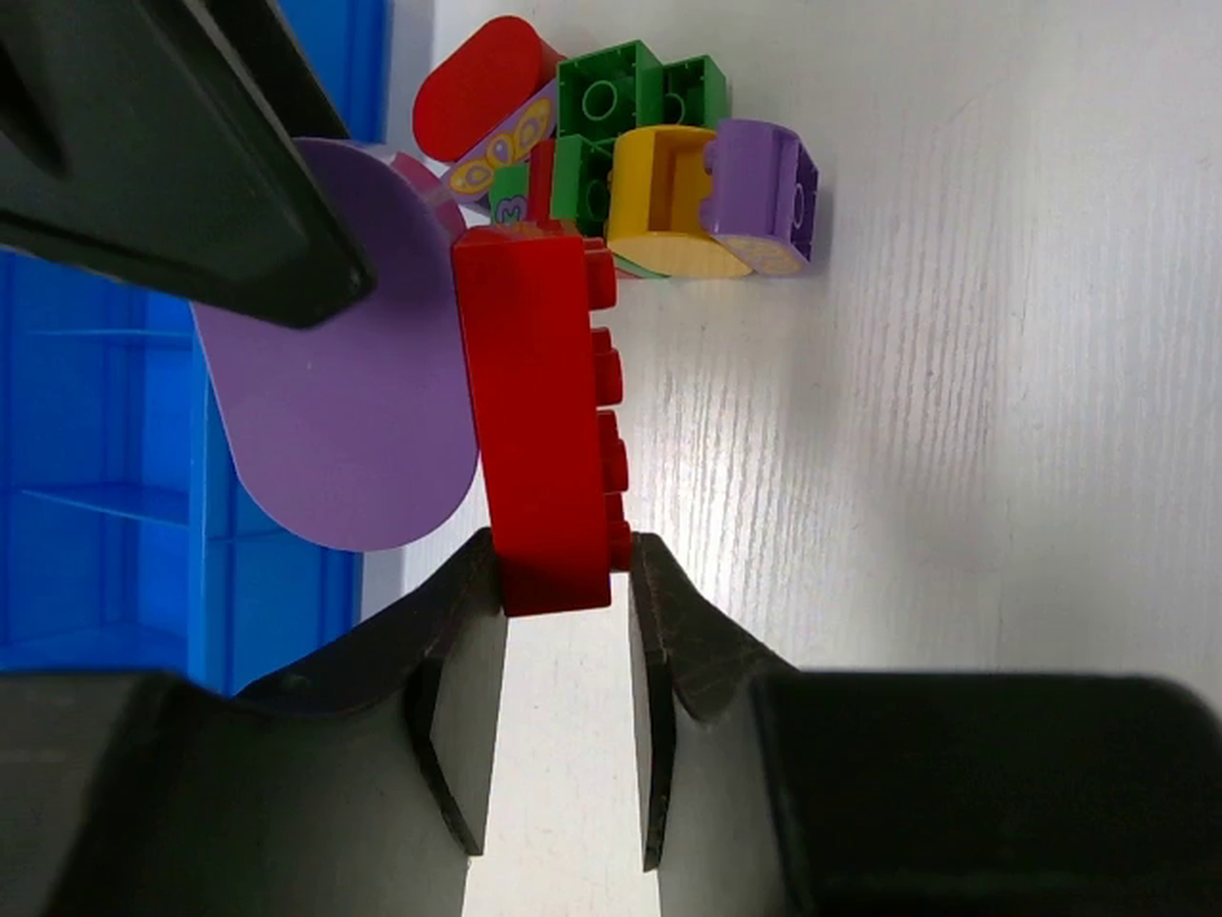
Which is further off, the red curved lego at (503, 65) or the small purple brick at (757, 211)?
red curved lego
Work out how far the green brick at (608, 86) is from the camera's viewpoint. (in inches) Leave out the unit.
9.8
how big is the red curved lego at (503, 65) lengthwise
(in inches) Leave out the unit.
2.4
